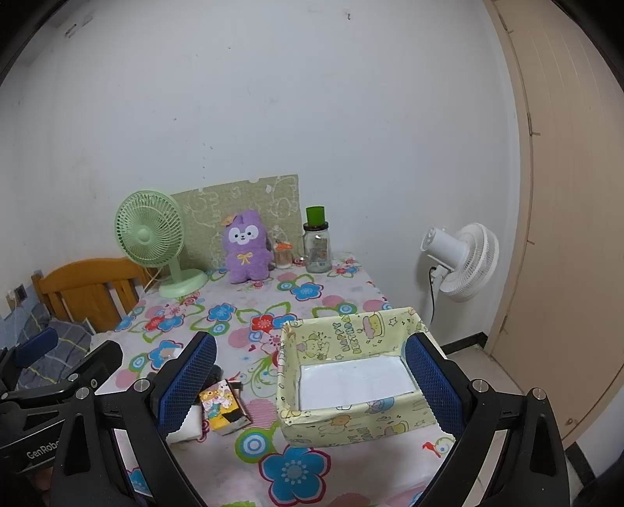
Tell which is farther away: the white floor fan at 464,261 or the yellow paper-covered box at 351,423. the white floor fan
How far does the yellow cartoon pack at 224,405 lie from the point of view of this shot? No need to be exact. about 11 inches
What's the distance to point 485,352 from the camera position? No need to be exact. about 45 inches
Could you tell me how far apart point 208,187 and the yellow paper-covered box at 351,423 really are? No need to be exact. about 30 inches
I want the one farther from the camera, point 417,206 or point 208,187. point 417,206
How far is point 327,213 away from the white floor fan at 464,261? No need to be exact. about 20 inches
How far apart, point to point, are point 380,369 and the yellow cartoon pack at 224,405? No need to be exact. about 9 inches
